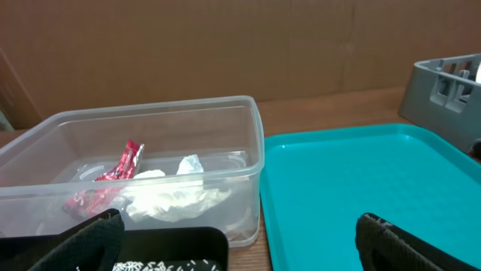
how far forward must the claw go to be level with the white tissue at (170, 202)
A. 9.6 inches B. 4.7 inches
B.
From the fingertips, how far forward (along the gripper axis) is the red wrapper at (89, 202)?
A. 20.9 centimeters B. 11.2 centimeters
B.
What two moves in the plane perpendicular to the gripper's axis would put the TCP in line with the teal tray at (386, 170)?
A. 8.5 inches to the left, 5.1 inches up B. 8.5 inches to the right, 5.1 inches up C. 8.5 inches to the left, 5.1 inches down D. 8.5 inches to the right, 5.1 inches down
D.
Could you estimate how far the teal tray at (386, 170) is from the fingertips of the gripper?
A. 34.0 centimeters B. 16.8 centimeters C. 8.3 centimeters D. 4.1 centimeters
A.
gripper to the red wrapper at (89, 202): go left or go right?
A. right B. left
B.
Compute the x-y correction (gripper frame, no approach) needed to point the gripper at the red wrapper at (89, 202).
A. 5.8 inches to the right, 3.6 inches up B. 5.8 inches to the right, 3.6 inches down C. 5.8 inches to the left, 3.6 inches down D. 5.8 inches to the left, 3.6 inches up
C.
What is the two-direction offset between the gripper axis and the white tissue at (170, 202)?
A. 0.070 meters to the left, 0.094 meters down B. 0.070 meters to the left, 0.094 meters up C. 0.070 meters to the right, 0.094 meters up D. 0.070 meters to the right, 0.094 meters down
A.
